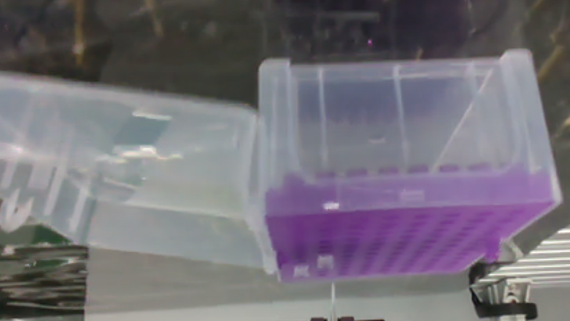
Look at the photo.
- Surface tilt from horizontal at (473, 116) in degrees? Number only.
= 81
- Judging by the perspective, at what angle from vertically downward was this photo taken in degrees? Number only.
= 71
